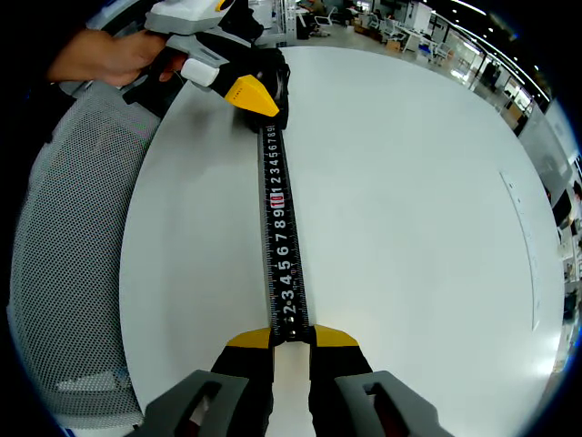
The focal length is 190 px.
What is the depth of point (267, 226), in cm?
13.1
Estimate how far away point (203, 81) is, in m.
0.120
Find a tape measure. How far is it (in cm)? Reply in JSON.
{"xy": [284, 272], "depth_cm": 12.0}
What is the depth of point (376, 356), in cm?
11.3
